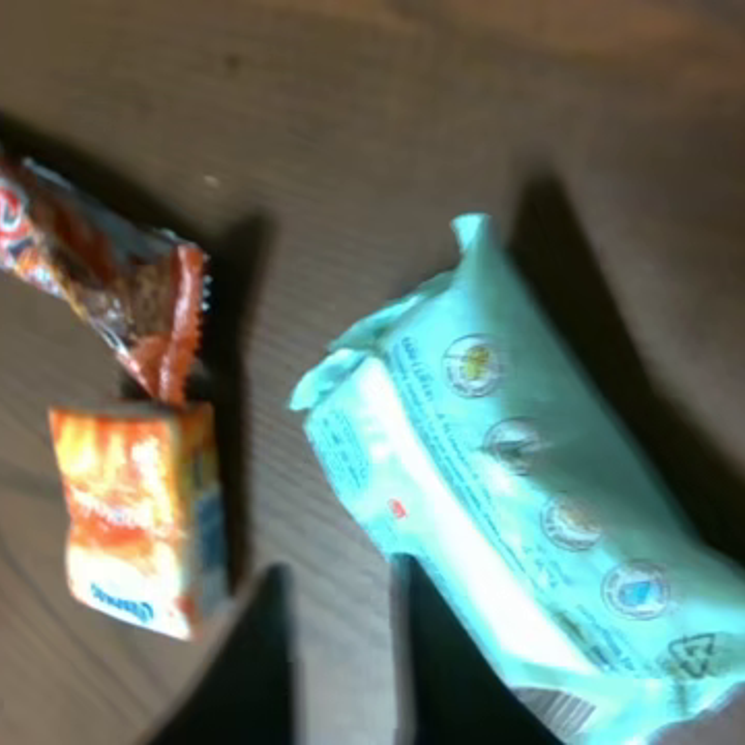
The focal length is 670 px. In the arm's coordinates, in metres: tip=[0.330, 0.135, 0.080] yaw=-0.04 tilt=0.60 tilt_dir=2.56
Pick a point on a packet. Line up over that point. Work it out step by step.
Packet: pixel (135, 454)
Spot straight below the gripper: (461, 505)
Gap right in the image ≈ -0.107 m
Gap up in the image ≈ -0.005 m (measured parallel to the ground, though from here the point appears above the landing spot)
Image right, in the arm's axes = (cos(yaw), sin(yaw)) = (cos(-0.04), sin(-0.04)) = (0.999, -0.040)
Image up, in the arm's axes = (-sin(yaw), cos(yaw)) = (0.040, 0.999)
Move = gap right × image right + gap up × image up = -0.107 × (0.999, -0.040) + (-0.005) × (0.040, 0.999) = (-0.107, -0.001) m
Goal = tip + move = (0.330, 0.135) + (-0.107, -0.001) = (0.223, 0.134) m
Length of the move = √((-0.107)² + (-0.001)²) = 0.107 m
Lined up before moving (within 0.02 m)? 0.107 ≥ 0.02, so no
